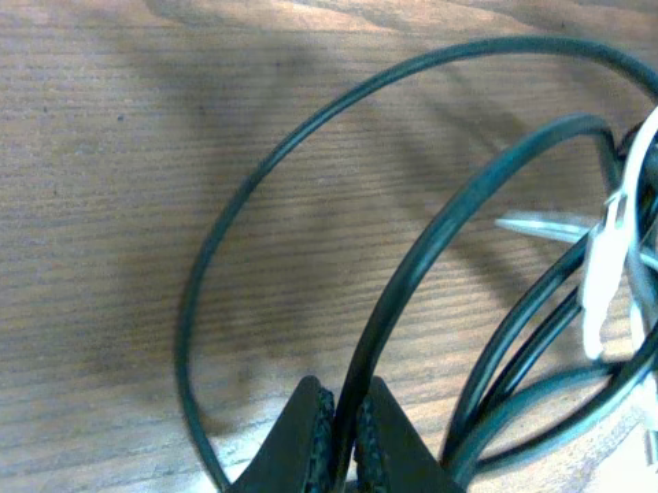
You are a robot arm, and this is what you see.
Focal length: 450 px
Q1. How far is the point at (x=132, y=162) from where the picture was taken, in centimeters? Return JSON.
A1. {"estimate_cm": 16.3}

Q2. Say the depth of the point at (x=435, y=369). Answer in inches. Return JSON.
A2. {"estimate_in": 7.1}

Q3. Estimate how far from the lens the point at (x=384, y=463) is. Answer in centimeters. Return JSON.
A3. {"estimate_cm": 6.2}

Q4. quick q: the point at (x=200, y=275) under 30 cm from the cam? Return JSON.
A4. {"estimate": true}

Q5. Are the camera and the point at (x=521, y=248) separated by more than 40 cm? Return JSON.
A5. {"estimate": false}

